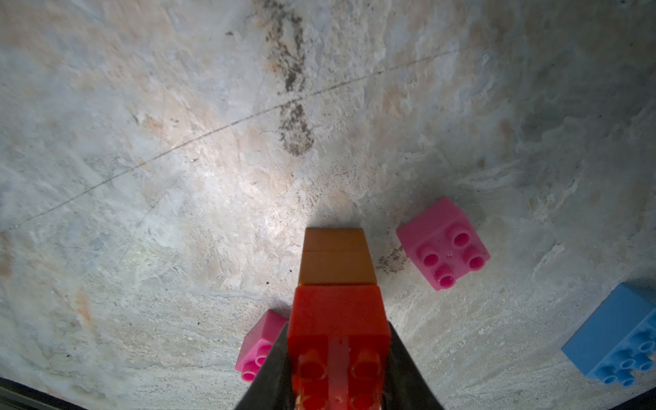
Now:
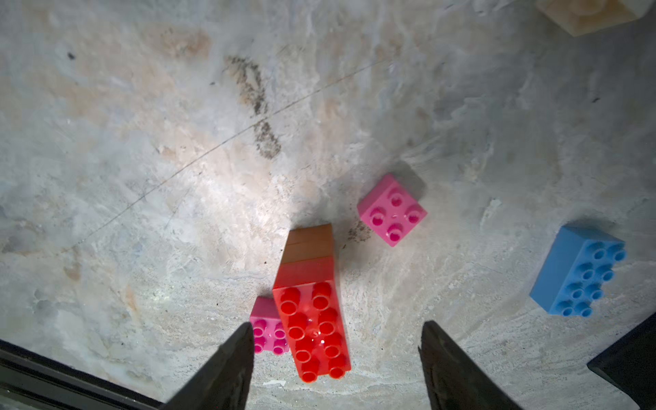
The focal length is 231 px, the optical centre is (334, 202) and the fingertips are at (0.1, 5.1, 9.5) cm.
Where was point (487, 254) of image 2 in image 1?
[530, 303]
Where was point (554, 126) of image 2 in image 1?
[654, 170]
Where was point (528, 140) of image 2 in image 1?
[620, 182]
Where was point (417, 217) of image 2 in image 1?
[480, 263]
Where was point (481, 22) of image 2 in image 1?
[619, 17]
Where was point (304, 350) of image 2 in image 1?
out of view
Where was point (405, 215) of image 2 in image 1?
[464, 257]
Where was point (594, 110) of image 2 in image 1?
out of view
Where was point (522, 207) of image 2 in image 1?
[586, 257]
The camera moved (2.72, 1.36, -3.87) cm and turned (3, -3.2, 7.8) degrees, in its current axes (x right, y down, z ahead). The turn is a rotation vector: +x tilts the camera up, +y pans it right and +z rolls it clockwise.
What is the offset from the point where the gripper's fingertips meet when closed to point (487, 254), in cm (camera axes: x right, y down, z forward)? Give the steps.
In image 1: (530, 303)
Lens distortion: small
Without the rotation = (530, 303) rotated by (-3, 3.2, -7.8) degrees = (572, 293)
Disparity in x = 572 - 487 = 85 px
Pixels from centre = 572 - 334 = 238 px
Depth = (focal length * move right - pixels from centre * move ahead) / disparity = (231 * 2.72 - 238 * (-3.87)) / 85 = (628.32 - (-921.06)) / 85 = 1549.38 / 85 = 18.2 cm
Right of the camera ~ 12.1 cm
Down from the camera ~ 3.9 cm
From the fingertips = (right, down, depth) - fingertips = (12.1, 3.9, 18.2) - (0.1, 5.1, 9.5) = (12.0, -1.2, 8.7) cm
Between the fingers? no
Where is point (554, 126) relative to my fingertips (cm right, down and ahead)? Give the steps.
In image 1: (654, 170)
Lens distortion: small
Without the rotation = (654, 170) rotated by (-3, 3.2, -7.8) degrees = (683, 133)
Disparity in x = 683 - 554 = 129 px
Pixels from centre = 683 - 334 = 349 px
Depth = (focal length * move right - pixels from centre * move ahead) / disparity = (231 * 2.72 - 349 * (-3.87)) / 129 = (628.32 - (-1350.63)) / 129 = 1978.95 / 129 = 15.3 cm
Right of the camera ~ 14.6 cm
Down from the camera ~ -4.7 cm
From the fingertips = (right, down, depth) - fingertips = (14.6, -4.7, 15.3) - (0.1, 5.1, 9.5) = (14.5, -9.8, 5.8) cm
Between the fingers? no
